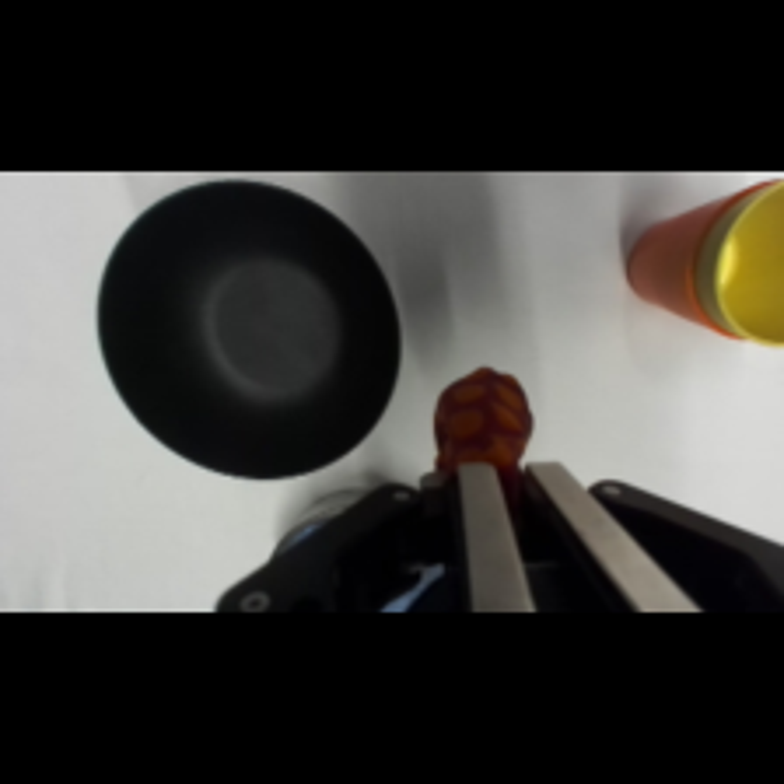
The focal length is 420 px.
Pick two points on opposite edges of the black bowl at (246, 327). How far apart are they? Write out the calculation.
True span ~ 17.4 cm
Edge pixels: (99, 330), (397, 330)
Span in the image = 397 - 99 = 298 px
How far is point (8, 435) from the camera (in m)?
0.330
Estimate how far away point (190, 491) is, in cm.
34.2
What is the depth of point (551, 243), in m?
0.291
